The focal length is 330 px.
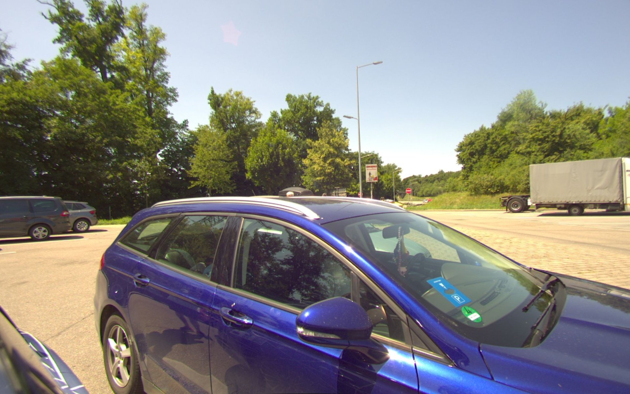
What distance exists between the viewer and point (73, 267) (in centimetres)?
750

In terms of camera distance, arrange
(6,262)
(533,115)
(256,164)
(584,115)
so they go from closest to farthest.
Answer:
1. (6,262)
2. (256,164)
3. (584,115)
4. (533,115)

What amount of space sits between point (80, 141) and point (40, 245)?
1903 cm

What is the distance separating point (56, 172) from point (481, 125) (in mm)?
51095

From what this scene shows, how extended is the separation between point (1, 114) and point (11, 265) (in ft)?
66.1

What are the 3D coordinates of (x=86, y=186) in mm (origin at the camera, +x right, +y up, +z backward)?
(-18611, 726, -27269)

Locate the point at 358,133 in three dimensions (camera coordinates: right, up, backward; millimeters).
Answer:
(4000, 5047, -27179)

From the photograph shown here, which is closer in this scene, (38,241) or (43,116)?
(38,241)

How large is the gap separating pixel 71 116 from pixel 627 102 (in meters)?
53.8

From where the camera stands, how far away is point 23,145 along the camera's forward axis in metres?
24.9

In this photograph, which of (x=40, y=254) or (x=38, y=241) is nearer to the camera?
(x=40, y=254)

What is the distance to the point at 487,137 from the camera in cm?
4695

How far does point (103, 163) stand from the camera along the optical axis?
26.1 metres

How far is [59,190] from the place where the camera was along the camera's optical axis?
84.1ft

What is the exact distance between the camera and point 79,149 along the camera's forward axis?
24.9m

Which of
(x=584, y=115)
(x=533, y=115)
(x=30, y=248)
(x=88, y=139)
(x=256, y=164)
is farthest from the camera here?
(x=533, y=115)

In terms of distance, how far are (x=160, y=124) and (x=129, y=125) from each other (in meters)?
7.49

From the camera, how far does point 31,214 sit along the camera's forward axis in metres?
12.6

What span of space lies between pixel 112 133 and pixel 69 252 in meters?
22.4

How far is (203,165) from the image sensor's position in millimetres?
33562

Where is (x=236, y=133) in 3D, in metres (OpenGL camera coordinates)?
(-10.53, 8.70, -46.92)

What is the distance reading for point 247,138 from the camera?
53711 millimetres

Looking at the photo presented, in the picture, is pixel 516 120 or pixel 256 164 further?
pixel 516 120
